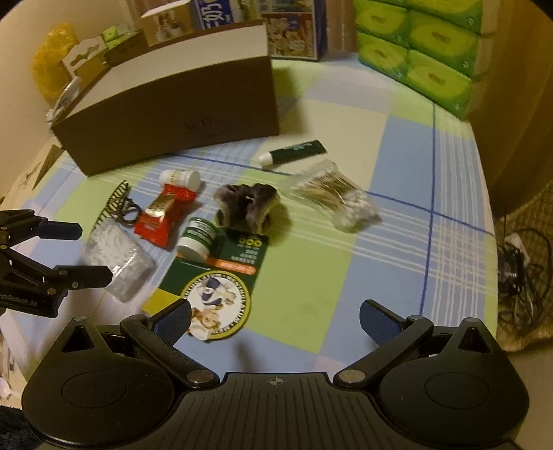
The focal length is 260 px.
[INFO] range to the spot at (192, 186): 28.1 cm.
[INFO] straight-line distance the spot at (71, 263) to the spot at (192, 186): 19.5 cm.
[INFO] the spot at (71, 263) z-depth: 25.6 cm.
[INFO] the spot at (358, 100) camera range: 35.9 cm.
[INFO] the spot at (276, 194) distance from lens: 23.4 cm.
